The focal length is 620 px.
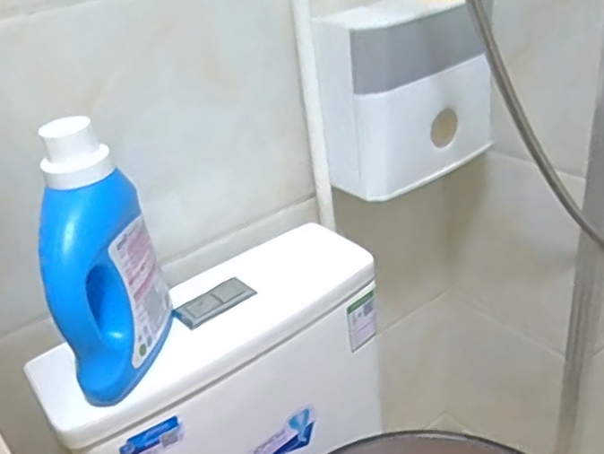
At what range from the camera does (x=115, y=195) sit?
21.34 inches

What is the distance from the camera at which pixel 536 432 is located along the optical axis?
1.067 m

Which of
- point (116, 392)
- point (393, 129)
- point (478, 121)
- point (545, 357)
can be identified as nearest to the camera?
point (116, 392)

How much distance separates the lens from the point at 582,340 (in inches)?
37.01

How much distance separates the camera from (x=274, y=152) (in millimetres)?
770

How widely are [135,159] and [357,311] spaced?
11.75 inches

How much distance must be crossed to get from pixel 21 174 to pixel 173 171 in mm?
164

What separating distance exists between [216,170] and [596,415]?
734 millimetres

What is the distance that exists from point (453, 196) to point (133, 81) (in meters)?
0.573

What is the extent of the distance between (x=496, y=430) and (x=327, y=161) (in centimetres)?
66.2

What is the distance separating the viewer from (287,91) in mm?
750

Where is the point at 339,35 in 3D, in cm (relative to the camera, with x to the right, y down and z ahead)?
(4.0, -20.8, 67.8)

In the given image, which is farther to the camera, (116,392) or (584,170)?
(584,170)

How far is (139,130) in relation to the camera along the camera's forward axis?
672 millimetres

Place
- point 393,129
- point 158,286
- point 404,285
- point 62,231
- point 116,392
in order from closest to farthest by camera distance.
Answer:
point 62,231, point 116,392, point 158,286, point 393,129, point 404,285

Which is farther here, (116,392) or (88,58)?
(88,58)

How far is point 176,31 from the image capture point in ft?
2.149

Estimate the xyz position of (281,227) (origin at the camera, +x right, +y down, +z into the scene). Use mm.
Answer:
(-26, 1, 815)

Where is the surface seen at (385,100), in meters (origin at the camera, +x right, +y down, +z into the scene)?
(0.094, -0.142, 0.698)

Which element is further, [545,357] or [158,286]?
[545,357]

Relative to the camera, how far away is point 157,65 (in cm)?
65.9

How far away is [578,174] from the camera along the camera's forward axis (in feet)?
2.719

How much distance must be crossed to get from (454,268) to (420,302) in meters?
0.113
